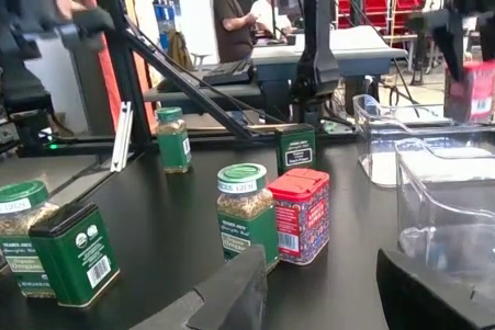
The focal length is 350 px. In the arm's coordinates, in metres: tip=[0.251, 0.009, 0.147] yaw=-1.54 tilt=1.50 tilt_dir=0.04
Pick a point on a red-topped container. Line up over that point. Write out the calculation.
Red-topped container: pixel (299, 188)
Where the gripper would land: below the picture
Error right in the picture ≈ -0.006 m
Error up in the picture ≈ 0.236 m
Picture right, in the arm's axes = (cos(yaw), sin(yaw)) = (cos(-1.54), sin(-1.54)) = (0.031, -1.000)
Picture up, in the arm's axes = (-sin(yaw), cos(yaw)) = (1.000, 0.031)
Move = error right × picture right + error up × picture up = -0.006 × (0.031, -1.000) + 0.236 × (1.000, 0.031) = (0.236, 0.013) m
Target = tip + move = (0.251, 0.009) + (0.236, 0.013) = (0.487, 0.022) m
Length of the move = √(0.236² + 0.013²) = 0.236 m
Lined up to begin with (within 0.02 m)? 0.236 ≥ 0.02, so no
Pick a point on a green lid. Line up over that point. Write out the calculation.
Green lid: pixel (20, 196)
Where the gripper would land: below the picture
Error right in the picture ≈ -0.253 m
Error up in the picture ≈ 0.191 m
Picture right, in the arm's axes = (cos(yaw), sin(yaw)) = (cos(-1.54), sin(-1.54)) = (0.031, -1.000)
Picture up, in the arm's axes = (-sin(yaw), cos(yaw)) = (1.000, 0.031)
Move = error right × picture right + error up × picture up = -0.253 × (0.031, -1.000) + 0.191 × (1.000, 0.031) = (0.183, 0.259) m
Target = tip + move = (0.251, 0.009) + (0.183, 0.259) = (0.434, 0.268) m
Length of the move = √(0.183² + 0.259²) = 0.317 m
Lined up to begin with (within 0.02 m)? 0.317 ≥ 0.02, so no
